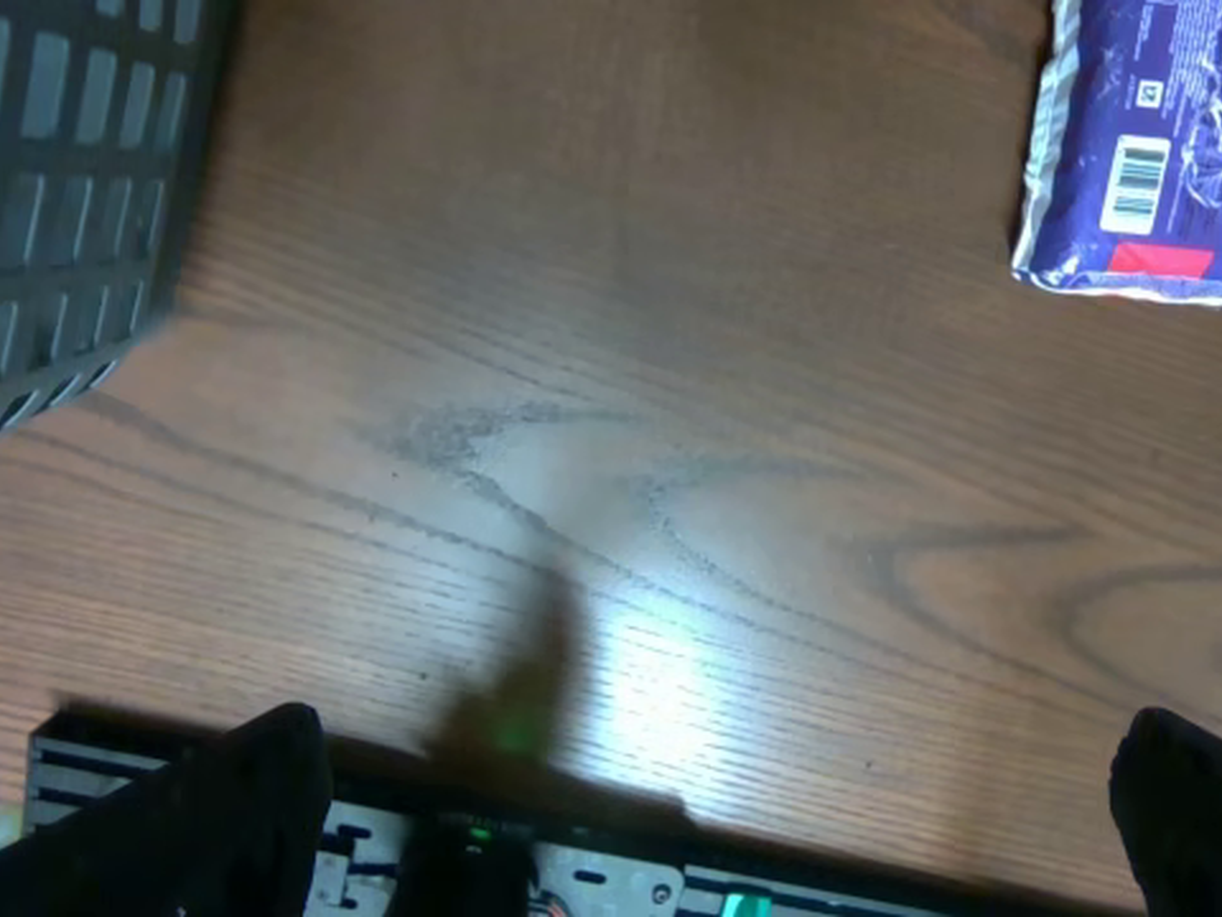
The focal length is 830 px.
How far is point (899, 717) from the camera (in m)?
0.41
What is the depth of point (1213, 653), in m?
0.41
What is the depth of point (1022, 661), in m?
0.41
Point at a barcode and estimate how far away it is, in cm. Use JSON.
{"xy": [1144, 151], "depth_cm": 29.2}
